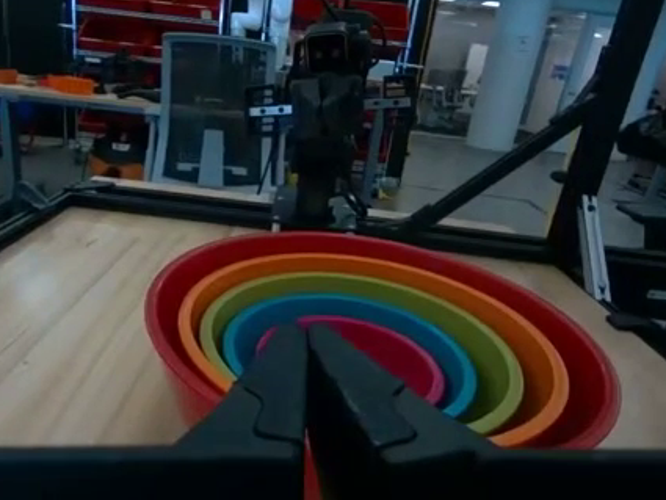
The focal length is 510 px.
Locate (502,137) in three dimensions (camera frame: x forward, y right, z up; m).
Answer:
(4.830, 1.512, 1.020)

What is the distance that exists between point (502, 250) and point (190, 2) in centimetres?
334.8

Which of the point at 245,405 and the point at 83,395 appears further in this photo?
the point at 83,395

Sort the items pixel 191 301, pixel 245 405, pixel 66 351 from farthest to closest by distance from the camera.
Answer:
pixel 66 351 → pixel 191 301 → pixel 245 405

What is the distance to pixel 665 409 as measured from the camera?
0.463 m

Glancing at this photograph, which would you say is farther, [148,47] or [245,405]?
[148,47]

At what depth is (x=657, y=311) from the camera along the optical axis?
813 mm

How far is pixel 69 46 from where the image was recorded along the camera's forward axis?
336.2 centimetres

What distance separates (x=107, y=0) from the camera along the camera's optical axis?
3.286 m

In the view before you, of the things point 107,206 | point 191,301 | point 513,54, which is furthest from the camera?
point 513,54

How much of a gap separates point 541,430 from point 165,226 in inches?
22.85

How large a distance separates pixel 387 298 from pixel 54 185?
3225 millimetres

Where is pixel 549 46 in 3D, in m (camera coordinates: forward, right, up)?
(4.744, 1.882, 1.792)

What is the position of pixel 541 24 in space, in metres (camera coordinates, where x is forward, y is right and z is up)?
(4.601, 1.761, 1.928)

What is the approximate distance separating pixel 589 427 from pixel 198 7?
3.755 metres

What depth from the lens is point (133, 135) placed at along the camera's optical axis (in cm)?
291.8

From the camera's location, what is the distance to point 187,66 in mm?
1982

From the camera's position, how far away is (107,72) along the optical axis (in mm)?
3016

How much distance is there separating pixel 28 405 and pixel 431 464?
36.3cm

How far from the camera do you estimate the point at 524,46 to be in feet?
15.261

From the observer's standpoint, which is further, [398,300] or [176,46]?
[176,46]

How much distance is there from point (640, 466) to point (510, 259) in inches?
30.73

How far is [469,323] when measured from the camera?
0.357 meters
